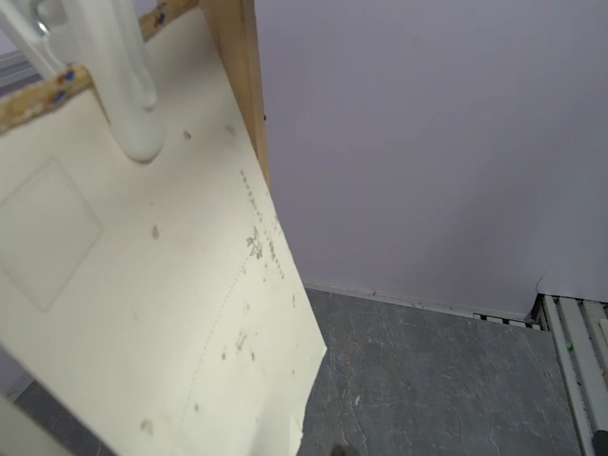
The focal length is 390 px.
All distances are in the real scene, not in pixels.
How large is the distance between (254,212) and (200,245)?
0.118 feet

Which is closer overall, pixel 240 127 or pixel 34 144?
pixel 34 144

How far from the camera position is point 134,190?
0.08 m

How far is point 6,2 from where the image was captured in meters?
0.07

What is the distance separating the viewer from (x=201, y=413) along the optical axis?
9.6 cm

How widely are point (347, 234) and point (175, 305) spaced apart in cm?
58.8

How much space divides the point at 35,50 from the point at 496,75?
1.773ft

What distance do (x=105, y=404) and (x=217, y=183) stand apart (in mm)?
65

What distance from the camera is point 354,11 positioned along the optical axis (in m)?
0.51

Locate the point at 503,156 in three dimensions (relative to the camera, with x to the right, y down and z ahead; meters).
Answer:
(0.254, -0.086, 0.566)

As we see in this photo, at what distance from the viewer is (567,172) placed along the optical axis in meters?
0.56

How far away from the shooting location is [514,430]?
1.581 ft

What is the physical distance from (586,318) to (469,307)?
0.484ft

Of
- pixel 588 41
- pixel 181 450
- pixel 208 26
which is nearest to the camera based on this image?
pixel 181 450

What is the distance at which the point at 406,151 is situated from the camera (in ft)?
1.92

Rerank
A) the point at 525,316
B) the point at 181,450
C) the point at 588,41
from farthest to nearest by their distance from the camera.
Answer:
the point at 525,316 > the point at 588,41 > the point at 181,450

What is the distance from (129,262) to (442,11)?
0.52m

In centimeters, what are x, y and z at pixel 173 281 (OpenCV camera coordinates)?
(-3.2, 1.2, 9.2)

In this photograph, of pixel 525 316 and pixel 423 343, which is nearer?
pixel 423 343

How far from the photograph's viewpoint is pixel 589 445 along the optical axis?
47.0 cm

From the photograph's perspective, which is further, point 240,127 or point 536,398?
point 536,398

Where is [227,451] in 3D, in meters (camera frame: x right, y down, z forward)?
(-0.022, 0.059, 0.105)

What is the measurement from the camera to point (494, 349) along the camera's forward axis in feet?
1.89
